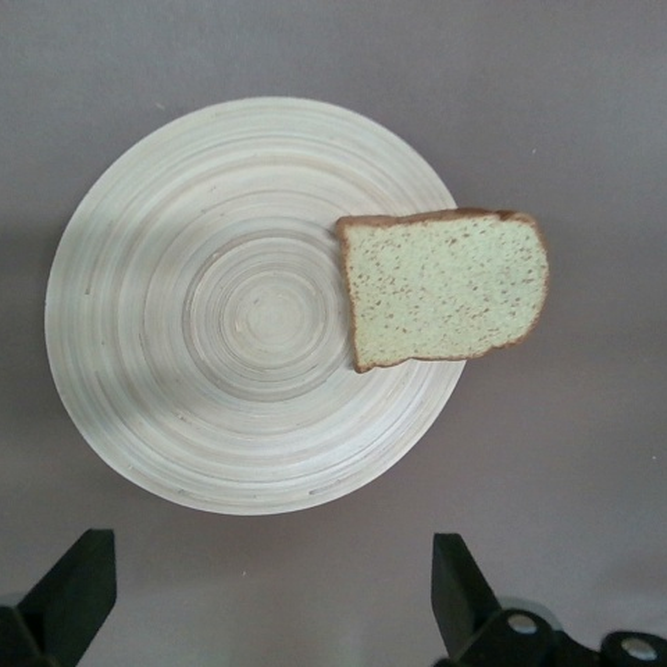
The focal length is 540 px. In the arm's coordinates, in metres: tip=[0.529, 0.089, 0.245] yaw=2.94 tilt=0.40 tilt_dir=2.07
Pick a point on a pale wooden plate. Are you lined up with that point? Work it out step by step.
Pale wooden plate: pixel (210, 320)
Going straight down, the gripper lands at: (204, 303)
Error right in the image ≈ 0.004 m
Error up in the image ≈ -0.013 m
Image right, in the arm's axes = (cos(yaw), sin(yaw)) = (cos(2.94), sin(2.94)) = (-0.980, 0.200)
Image up, in the arm's axes = (-sin(yaw), cos(yaw)) = (-0.200, -0.980)
Move = error right · image right + error up · image up = 0.004 · (-0.980, 0.200) + (-0.013) · (-0.200, -0.980) = (-0.001, 0.014) m
Target = tip + move = (0.529, 0.089) + (-0.001, 0.014) = (0.528, 0.103) m
Length of the move = √((-0.001)² + 0.014²) = 0.014 m
Lined up (within 0.02 m)? 0.014 < 0.02, so yes
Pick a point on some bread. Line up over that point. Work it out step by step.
Bread: pixel (445, 284)
Going straight down, the gripper lands at: (204, 303)
Error right in the image ≈ 0.165 m
Error up in the image ≈ 0.010 m
Image right, in the arm's axes = (cos(yaw), sin(yaw)) = (cos(2.94), sin(2.94)) = (-0.980, 0.200)
Image up, in the arm's axes = (-sin(yaw), cos(yaw)) = (-0.200, -0.980)
Move = error right · image right + error up · image up = 0.165 · (-0.980, 0.200) + 0.010 · (-0.200, -0.980) = (-0.164, 0.023) m
Target = tip + move = (0.529, 0.089) + (-0.164, 0.023) = (0.365, 0.112) m
Length of the move = √((-0.164)² + 0.023²) = 0.166 m
Lined up already (within 0.02 m)? 0.166 ≥ 0.02, so no
